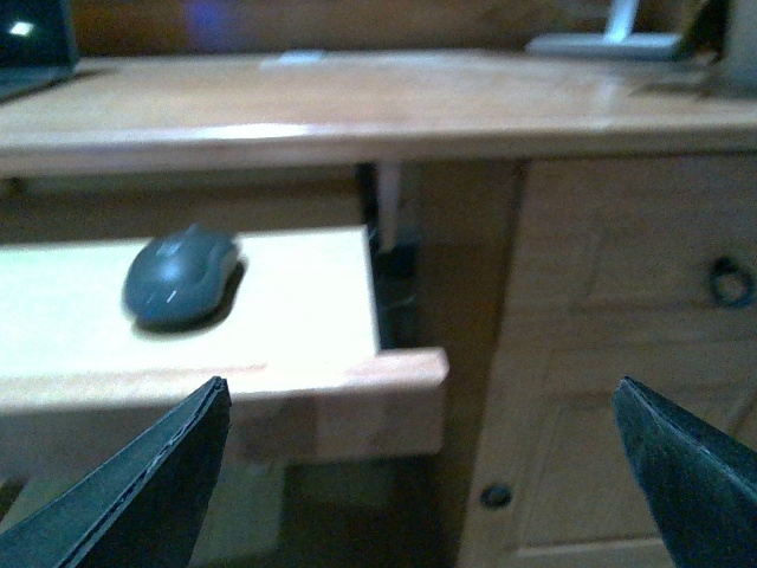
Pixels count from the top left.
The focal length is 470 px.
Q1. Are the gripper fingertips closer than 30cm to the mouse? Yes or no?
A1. yes

